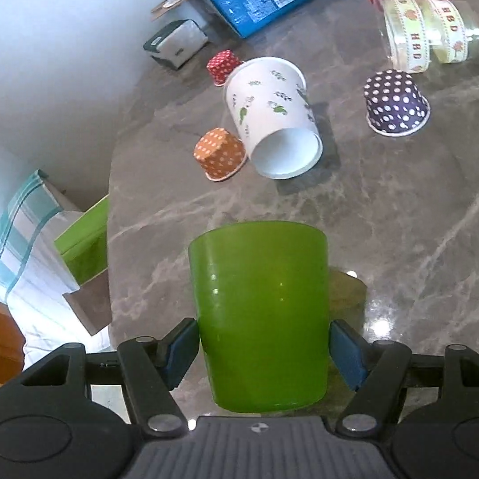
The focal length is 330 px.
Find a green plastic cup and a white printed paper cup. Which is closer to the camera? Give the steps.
Green plastic cup: at (259, 276), depth ≈ 11.9 cm
White printed paper cup: at (264, 92), depth ≈ 22.1 cm
Compare the depths: 11.9 < 22.1
Closer: green plastic cup
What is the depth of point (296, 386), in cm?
12.0
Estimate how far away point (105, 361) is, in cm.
8.7
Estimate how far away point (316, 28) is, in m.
0.350
